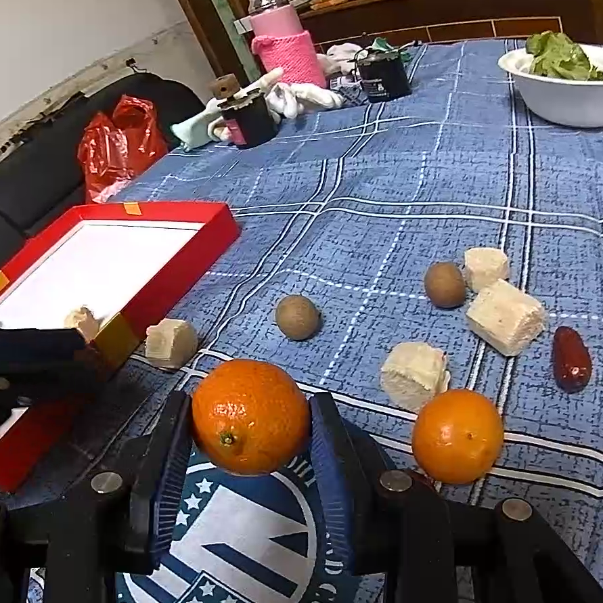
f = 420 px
Listing the orange at (249, 411) and the wrinkled red date by position from left to right, someone accidentally reversed the order. Which ended up last, the orange at (249, 411) or the wrinkled red date?
the orange
If you slide a sheet of paper down over the printed photo from its top edge, which of the wrinkled red date or the pink bottle at (283, 42) gets hidden first?
the pink bottle
From the camera's view, is it untrue that the pink bottle at (283, 42) is not to the left of the wrinkled red date?
yes
Suppose the red plastic bag at (118, 149) gets bumped rightward in the photo. Does that move it toward the centre?
yes
Imagine walking toward the camera from a point far beyond both objects along its line of sight. Which would you reach second, the wrinkled red date or the pink bottle at (283, 42)?
the wrinkled red date
After flipping this image so left swaps with right, is the red plastic bag at (118, 149) on the right or left?
right
